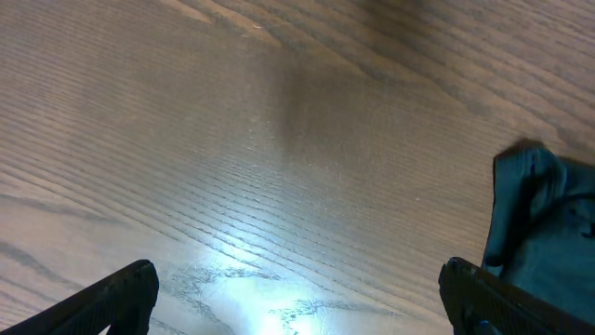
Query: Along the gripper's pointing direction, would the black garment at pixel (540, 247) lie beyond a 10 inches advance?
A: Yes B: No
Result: B
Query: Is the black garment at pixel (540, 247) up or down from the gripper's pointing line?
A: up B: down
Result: B
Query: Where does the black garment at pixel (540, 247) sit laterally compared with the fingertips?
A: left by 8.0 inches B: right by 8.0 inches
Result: B
